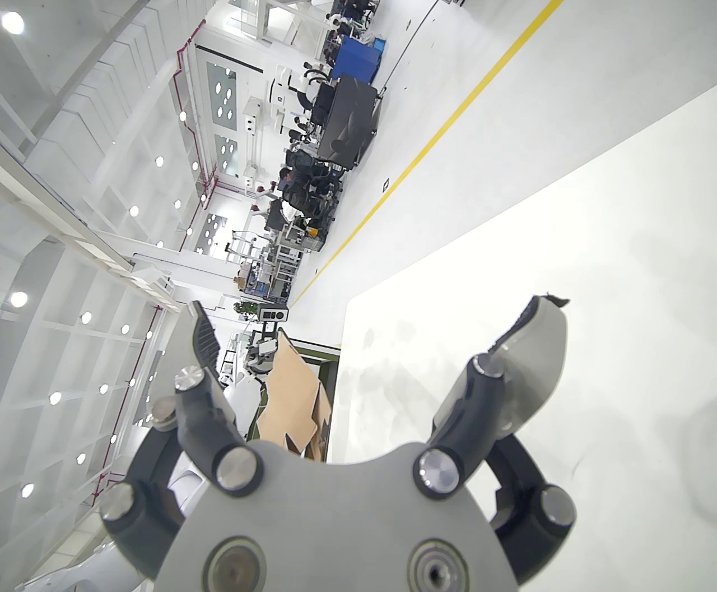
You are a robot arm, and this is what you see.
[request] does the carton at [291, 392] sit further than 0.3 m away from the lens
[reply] Yes
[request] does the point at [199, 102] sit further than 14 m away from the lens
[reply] No
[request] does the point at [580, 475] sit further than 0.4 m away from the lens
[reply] No
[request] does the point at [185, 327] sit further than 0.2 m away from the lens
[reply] No
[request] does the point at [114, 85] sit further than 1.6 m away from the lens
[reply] Yes
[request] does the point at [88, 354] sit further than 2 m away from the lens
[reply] Yes
